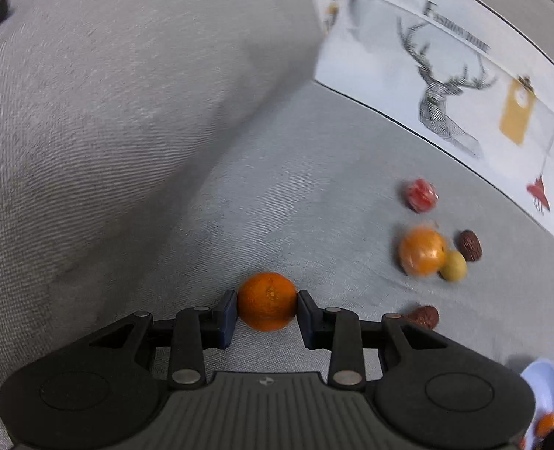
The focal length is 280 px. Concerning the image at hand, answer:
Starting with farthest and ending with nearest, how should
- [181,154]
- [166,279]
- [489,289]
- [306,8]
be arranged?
1. [489,289]
2. [306,8]
3. [166,279]
4. [181,154]

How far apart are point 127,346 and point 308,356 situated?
0.398 feet

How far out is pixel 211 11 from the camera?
108mm

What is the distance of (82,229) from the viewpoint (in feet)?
0.239

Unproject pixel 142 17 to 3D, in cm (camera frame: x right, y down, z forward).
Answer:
(-5.4, -8.6, 7.8)

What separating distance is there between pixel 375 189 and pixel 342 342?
0.189 m

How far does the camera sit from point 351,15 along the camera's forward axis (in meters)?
0.319

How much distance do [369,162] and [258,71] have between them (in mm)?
153

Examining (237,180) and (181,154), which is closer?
(181,154)

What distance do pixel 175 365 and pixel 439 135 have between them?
0.387m

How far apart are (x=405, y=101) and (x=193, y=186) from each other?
0.325 meters

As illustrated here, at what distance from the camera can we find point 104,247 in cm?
8.9

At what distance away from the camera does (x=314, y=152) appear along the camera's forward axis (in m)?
0.245

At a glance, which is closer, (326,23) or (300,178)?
(300,178)

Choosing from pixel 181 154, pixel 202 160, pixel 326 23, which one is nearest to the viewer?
pixel 181 154

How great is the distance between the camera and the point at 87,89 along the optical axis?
66mm

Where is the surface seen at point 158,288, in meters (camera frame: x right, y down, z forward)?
(-0.074, 0.040, 0.157)

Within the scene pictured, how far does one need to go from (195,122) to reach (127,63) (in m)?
0.041

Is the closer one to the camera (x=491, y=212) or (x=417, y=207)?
(x=417, y=207)

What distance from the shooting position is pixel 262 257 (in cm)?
18.8

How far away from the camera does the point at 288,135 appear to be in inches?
9.66

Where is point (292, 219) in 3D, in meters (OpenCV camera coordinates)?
(0.012, -0.004, 0.208)

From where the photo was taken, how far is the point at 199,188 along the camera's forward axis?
0.594ft
